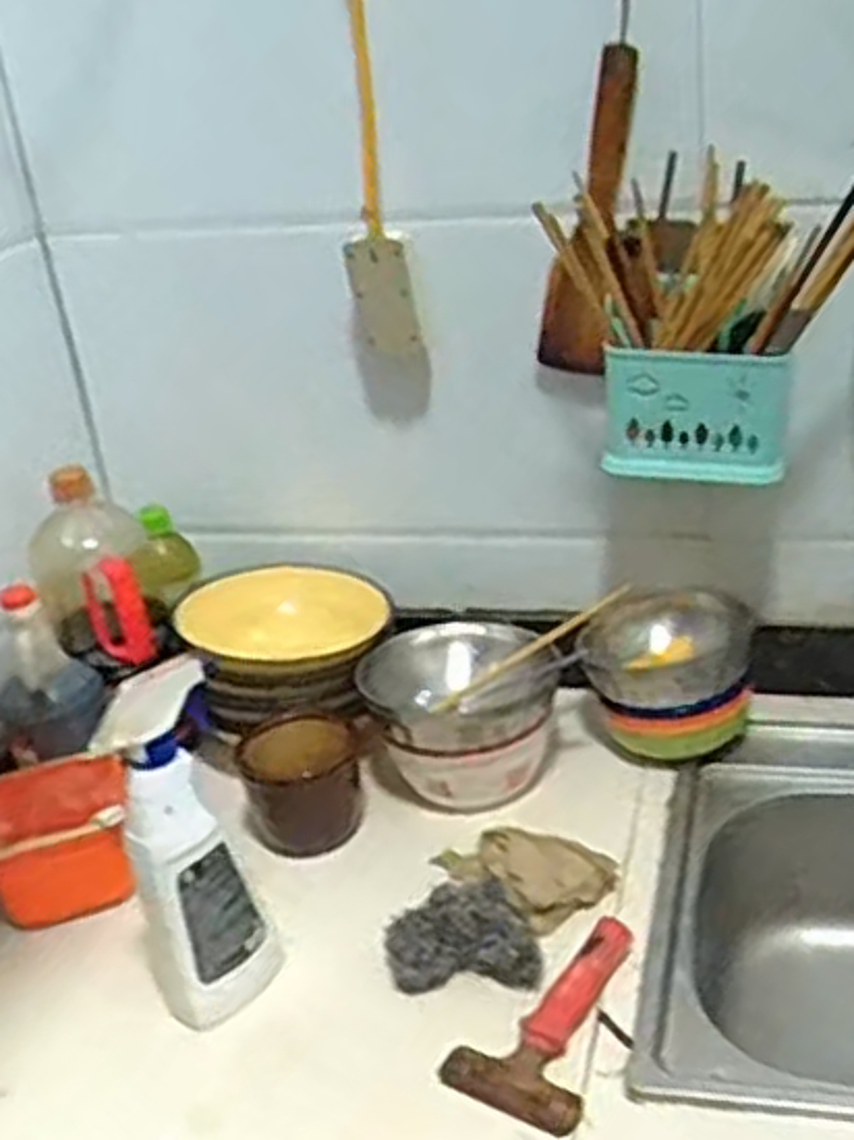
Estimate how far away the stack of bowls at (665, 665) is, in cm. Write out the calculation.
Edge pixels: (575, 660), (752, 660)
Actual size ≈ 16.0 cm
Size in pixels = 752 - 575 = 177 px
Focal length ≈ 1240 px
Distance from the camera = focal length × actual size / size in pixels = 1240 × 16.0 / 177 = 112.1 cm
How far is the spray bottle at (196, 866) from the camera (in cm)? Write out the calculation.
Edge pixels: (137, 677), (232, 1017)
Actual size ≈ 24.2 cm
Size in pixels = √((232 - 137)² + (1017 - 677)²) = 353 px
Distance from the camera = focal length × actual size / size in pixels = 1240 × 24.2 / 353 = 85.0 cm
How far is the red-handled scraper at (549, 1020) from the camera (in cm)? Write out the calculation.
Edge pixels: (611, 916), (515, 1120)
Actual size ≈ 15.3 cm
Size in pixels = √((611 - 515)² + (1120 - 916)²) = 225 px
Distance from the camera = focal length × actual size / size in pixels = 1240 × 15.3 / 225 = 84.3 cm
